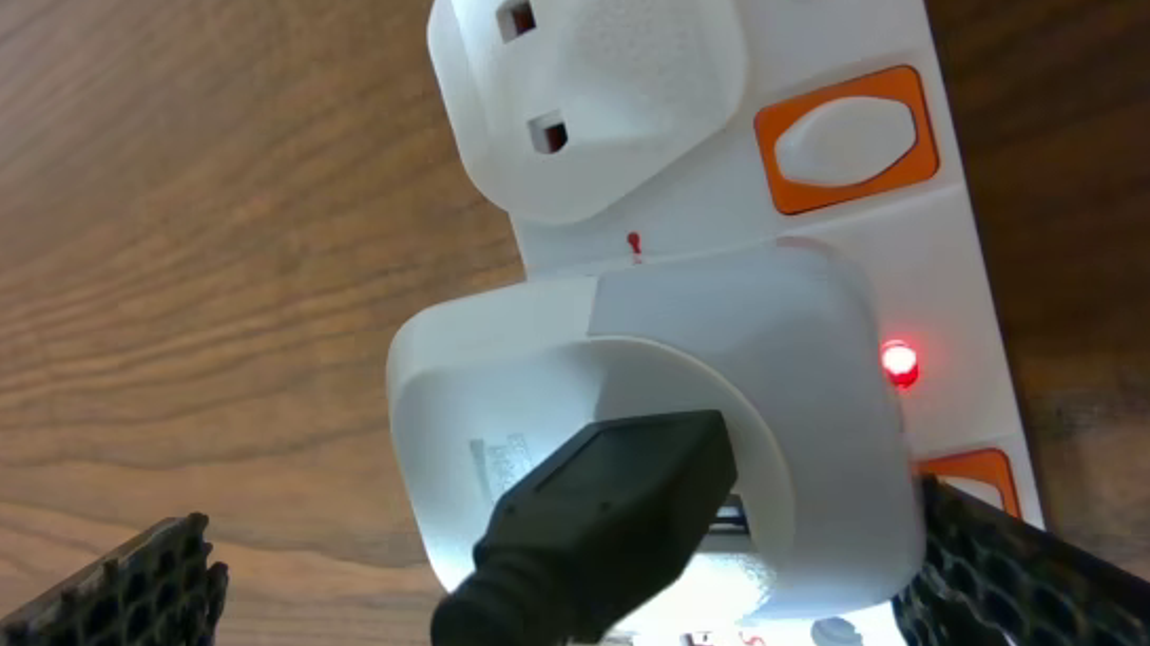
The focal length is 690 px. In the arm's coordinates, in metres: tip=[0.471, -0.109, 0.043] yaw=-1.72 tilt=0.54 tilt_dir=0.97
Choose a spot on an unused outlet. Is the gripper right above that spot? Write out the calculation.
Unused outlet: pixel (549, 125)
Going straight down, the gripper lands at: (515, 553)
Gap right in the image ≈ -0.007 m, ignoring height (the point only appears right of the landing spot because of the viewpoint)
Gap up in the image ≈ 0.059 m
Image right, in the arm's axes = (cos(yaw), sin(yaw)) = (cos(-1.72), sin(-1.72)) = (-0.149, -0.989)
Image up, in the arm's axes = (-sin(yaw), cos(yaw)) = (0.989, -0.149)
Move = gap right × image right + gap up × image up = -0.007 × (-0.149, -0.989) + 0.059 × (0.989, -0.149) = (0.059, -0.002) m
Goal = tip + move = (0.471, -0.109) + (0.059, -0.002) = (0.530, -0.111) m
Length of the move = √(0.059² + (-0.002)²) = 0.059 m
Lined up (within 0.02 m)? 0.059 ≥ 0.02, so no
